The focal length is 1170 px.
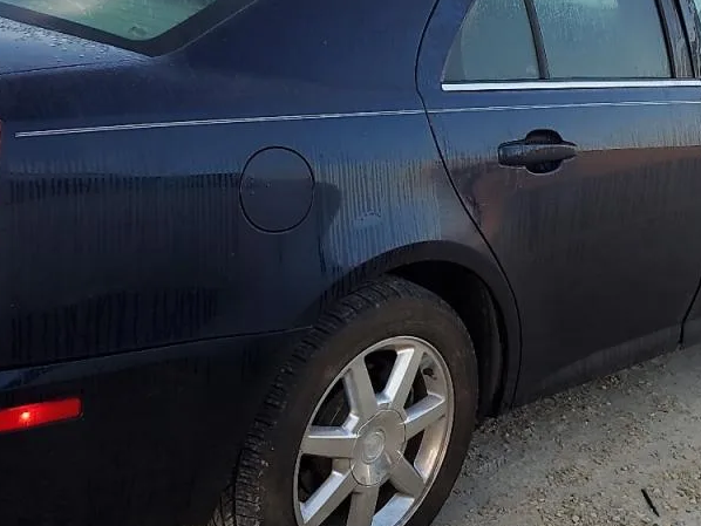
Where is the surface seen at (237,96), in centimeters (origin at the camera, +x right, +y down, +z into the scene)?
(-22, -32, 225)

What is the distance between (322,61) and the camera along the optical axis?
95.6 inches

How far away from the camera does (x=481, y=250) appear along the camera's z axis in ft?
8.87

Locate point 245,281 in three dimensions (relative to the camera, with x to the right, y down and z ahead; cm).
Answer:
(-20, 4, 222)

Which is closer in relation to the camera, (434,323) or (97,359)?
(97,359)

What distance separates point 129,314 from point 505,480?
1544mm

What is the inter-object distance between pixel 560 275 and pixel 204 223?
3.80 feet

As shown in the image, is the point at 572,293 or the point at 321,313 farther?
the point at 572,293

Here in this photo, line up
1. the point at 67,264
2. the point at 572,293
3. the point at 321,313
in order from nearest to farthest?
the point at 67,264, the point at 321,313, the point at 572,293

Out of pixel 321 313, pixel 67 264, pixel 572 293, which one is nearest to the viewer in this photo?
pixel 67 264

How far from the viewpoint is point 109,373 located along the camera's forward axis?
2.08 m

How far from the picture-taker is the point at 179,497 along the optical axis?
2.31 meters

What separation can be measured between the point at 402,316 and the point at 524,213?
46 centimetres

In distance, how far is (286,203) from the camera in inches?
89.6

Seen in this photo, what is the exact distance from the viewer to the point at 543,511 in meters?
3.17

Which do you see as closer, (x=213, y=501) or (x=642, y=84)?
(x=213, y=501)

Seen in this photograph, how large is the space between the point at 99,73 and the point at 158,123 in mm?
145

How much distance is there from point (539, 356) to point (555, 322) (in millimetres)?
95

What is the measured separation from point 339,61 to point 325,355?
0.62 metres

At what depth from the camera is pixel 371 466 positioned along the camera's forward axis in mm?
2645

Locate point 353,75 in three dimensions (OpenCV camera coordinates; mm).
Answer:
(6, -399, 2470)

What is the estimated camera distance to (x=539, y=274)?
2.91m

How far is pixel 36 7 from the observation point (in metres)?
2.48
